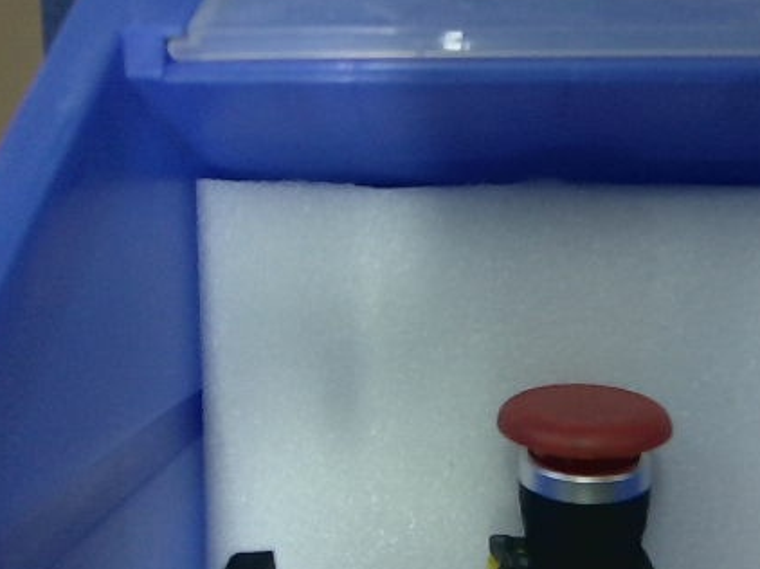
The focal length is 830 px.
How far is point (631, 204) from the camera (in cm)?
20.5
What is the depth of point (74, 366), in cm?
14.7
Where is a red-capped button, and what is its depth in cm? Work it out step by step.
Pixel: (568, 422)
Edges: (497, 423), (670, 423)
Size in the image = 670 - 497 = 173 px
Physical size ≈ 3.8 cm
Depth = focal length · physical size / size in the image = 830 · 3.8 / 173 = 18.2 cm
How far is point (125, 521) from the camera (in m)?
0.166
